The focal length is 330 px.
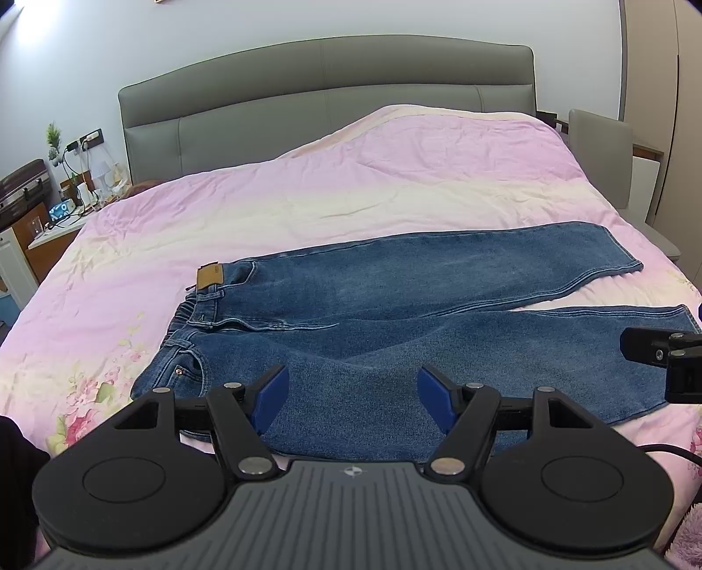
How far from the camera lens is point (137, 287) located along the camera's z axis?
550 millimetres

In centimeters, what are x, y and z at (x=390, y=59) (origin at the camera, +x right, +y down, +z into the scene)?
(11.7, -94.4, 105.6)

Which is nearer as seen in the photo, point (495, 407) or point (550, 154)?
point (495, 407)

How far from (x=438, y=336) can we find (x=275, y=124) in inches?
43.18

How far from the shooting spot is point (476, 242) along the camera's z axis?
64.3 centimetres

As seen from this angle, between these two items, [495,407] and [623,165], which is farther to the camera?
[623,165]

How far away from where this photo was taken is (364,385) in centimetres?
35.6

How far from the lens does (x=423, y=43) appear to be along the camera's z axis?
1031mm

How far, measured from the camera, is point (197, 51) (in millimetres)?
1036

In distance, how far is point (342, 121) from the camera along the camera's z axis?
3.686ft

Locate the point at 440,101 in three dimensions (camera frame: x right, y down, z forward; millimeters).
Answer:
(319, -776, 1121)

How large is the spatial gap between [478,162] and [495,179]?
0.281ft

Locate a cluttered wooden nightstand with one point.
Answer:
(55, 247)

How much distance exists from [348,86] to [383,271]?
94.8 cm

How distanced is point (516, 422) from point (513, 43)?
174.4cm

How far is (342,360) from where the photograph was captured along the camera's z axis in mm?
409

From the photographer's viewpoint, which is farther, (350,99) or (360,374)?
(350,99)

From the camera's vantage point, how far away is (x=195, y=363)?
382 millimetres
